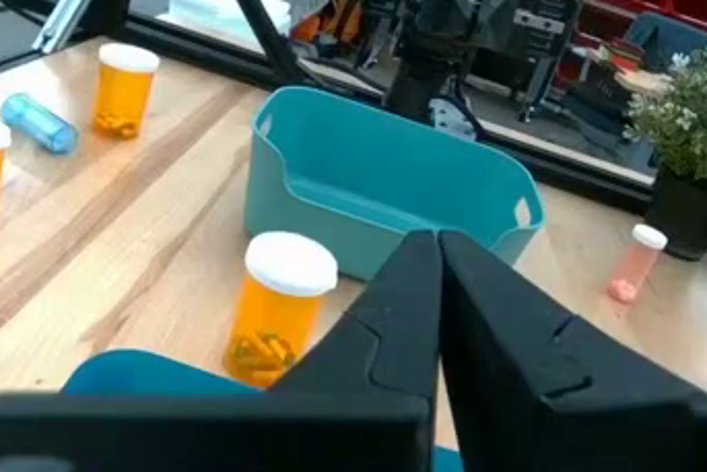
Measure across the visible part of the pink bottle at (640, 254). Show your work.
Real size ≈ 6.4 cm
Edge pixels: (618, 299), (653, 229)
Size in pixels = sqrt((653 - 618)^2 + (299 - 229)^2) = 78 px
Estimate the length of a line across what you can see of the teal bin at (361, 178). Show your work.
Real size ≈ 18.0 cm
Edge pixels: (251, 153), (522, 247)
Size in pixels = sqrt((522 - 251)^2 + (247 - 153)^2) = 287 px
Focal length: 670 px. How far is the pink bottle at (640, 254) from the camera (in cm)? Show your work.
Distance from the camera = focal length * real size / size in pixels = 670 * 6.4 / 78 = 55.0 cm
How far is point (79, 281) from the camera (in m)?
0.359
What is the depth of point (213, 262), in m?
0.414
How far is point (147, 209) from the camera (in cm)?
44.9
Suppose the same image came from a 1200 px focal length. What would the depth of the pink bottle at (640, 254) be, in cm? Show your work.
Distance from the camera = focal length * real size / size in pixels = 1200 * 6.4 / 78 = 98.5 cm
